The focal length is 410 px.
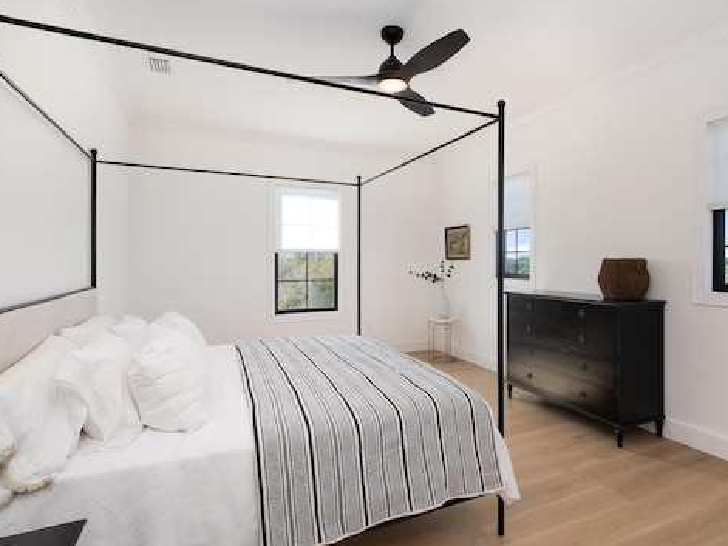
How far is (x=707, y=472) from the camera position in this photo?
242 centimetres

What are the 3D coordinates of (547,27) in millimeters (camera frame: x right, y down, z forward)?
(1172, -1562, 2473)

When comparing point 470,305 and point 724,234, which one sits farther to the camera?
point 470,305

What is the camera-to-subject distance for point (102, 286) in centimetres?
326

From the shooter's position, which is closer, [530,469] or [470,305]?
[530,469]

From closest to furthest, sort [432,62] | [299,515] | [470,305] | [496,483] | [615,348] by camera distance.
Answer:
1. [299,515]
2. [496,483]
3. [432,62]
4. [615,348]
5. [470,305]

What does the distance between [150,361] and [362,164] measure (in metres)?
4.04

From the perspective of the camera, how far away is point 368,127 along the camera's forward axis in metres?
4.45

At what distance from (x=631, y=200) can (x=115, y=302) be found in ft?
14.4

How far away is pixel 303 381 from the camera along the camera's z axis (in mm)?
2226

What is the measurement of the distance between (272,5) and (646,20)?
2.28 meters

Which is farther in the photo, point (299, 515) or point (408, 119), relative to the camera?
point (408, 119)

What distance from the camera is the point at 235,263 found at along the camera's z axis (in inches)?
184

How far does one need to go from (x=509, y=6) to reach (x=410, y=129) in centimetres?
223

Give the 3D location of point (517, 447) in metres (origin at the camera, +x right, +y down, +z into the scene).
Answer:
(1.07, 1.21, 2.82)

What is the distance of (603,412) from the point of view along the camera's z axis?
286 cm

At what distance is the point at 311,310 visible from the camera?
5066 millimetres

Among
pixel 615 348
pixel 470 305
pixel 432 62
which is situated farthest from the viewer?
pixel 470 305

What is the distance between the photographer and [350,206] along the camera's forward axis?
5154 millimetres

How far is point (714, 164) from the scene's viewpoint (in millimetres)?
2599

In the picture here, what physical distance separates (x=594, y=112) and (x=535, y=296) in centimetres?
166

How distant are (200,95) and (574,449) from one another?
13.5 feet

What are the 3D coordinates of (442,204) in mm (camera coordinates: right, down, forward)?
(1105, -948, 5562)
